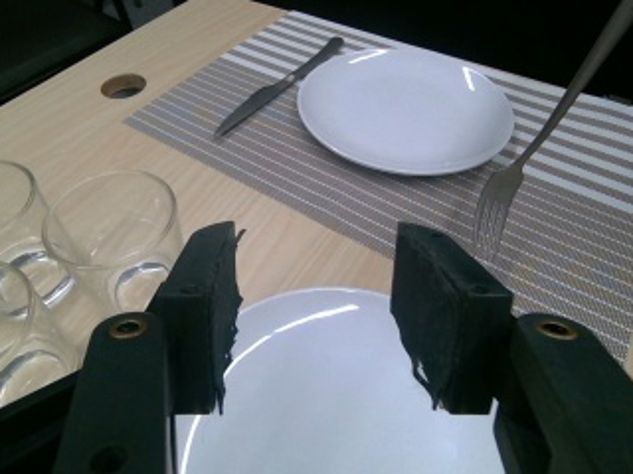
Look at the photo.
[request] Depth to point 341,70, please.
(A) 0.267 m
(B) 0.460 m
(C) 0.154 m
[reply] B
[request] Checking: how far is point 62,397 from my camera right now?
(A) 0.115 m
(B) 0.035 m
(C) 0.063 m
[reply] C
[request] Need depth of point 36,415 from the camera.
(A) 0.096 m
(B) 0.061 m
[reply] B
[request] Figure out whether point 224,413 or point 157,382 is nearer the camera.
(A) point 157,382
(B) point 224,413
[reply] A
